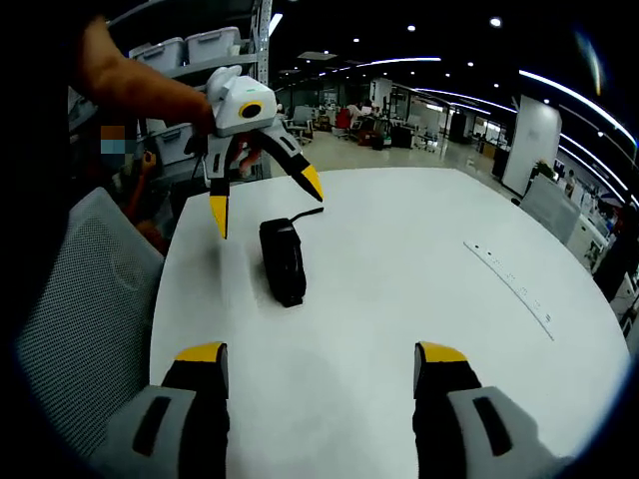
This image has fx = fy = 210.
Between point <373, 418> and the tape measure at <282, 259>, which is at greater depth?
tape measure at <282, 259>
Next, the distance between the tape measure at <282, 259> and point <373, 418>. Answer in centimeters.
19.8
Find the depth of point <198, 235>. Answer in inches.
14.6
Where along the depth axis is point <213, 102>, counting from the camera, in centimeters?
18.3
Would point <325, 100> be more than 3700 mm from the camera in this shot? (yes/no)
yes
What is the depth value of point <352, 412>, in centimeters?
15.6
